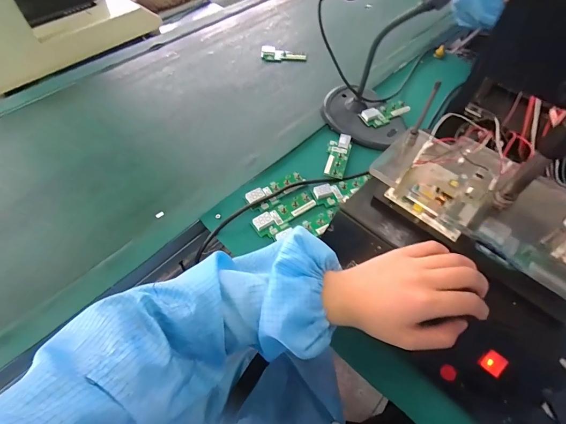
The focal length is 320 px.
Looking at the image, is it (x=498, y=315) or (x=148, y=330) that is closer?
(x=148, y=330)

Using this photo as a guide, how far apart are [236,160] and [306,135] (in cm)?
13.3

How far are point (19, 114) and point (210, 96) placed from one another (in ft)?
1.092

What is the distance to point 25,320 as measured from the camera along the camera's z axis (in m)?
0.368

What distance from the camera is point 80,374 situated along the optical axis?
0.726 ft

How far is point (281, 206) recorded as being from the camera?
468mm

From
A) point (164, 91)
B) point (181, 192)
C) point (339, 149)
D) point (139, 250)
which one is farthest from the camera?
point (164, 91)

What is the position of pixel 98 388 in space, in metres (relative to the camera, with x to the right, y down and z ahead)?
(-0.127, 0.122, 0.219)

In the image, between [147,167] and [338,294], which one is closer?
[338,294]

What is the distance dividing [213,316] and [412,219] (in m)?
0.238

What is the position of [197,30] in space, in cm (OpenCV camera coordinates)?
(-21.1, -44.9, 78.0)

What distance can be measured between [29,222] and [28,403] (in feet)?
1.143

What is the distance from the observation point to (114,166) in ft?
1.611

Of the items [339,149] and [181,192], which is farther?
[339,149]

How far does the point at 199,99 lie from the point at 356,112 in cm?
29.5

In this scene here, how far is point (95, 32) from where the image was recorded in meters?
0.768

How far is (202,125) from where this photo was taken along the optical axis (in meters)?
0.556

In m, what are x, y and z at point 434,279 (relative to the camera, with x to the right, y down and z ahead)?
(0.131, 0.058, 0.274)

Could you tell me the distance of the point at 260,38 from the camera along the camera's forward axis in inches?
30.02

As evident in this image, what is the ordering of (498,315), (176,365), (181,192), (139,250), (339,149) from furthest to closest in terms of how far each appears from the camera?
(339,149) → (181,192) → (139,250) → (498,315) → (176,365)

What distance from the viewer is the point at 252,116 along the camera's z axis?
574mm

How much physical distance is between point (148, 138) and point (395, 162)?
0.383m

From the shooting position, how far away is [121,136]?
1.666 ft
